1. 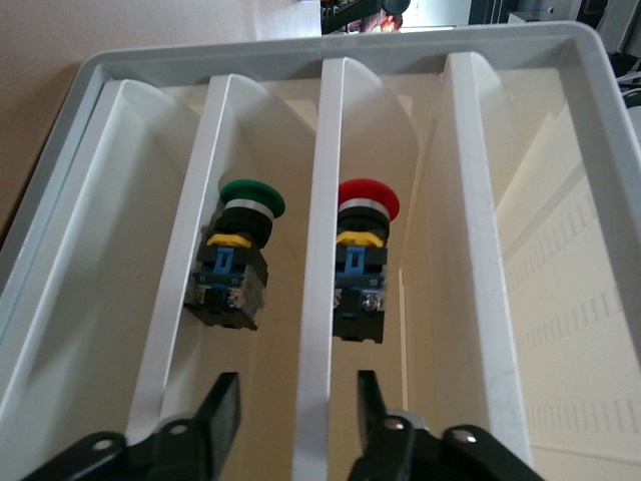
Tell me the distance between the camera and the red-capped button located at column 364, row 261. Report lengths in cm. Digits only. 16.8
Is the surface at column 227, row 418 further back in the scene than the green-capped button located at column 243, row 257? no
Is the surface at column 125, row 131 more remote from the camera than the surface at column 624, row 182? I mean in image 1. yes
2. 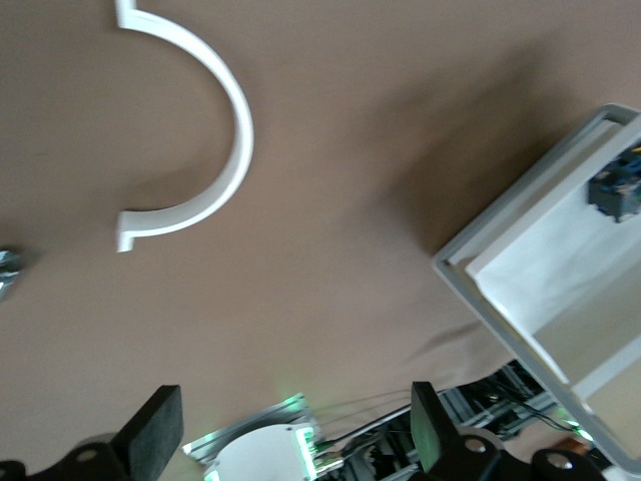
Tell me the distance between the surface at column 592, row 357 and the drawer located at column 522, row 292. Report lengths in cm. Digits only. 8.7
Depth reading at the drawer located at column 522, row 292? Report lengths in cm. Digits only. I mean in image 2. 42.3
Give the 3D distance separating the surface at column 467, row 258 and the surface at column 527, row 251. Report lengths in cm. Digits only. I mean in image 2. 8.6
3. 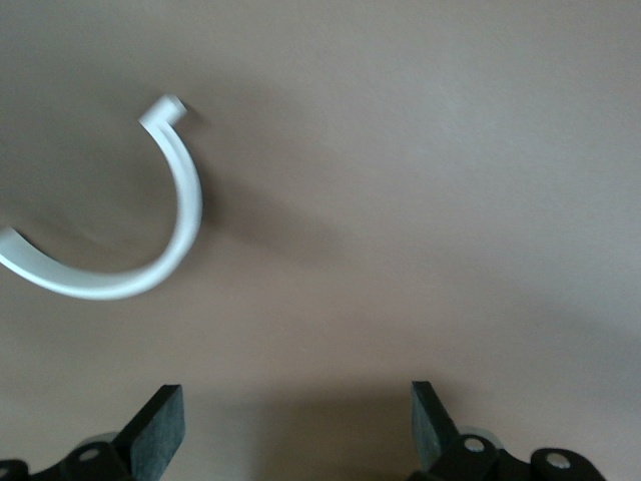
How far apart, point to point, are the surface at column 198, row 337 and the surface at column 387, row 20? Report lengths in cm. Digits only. 28.8
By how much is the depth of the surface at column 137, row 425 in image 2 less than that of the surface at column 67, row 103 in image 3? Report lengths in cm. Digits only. 14.7
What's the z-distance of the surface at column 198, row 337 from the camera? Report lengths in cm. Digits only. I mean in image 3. 33.9
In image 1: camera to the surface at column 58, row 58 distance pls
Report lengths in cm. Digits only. 21.2
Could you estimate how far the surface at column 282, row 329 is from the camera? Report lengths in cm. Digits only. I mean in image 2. 48.5
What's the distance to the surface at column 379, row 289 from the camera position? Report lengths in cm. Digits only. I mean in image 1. 16.4
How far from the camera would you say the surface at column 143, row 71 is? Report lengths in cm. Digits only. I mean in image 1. 22.1
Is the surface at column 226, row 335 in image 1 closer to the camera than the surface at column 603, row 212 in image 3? yes
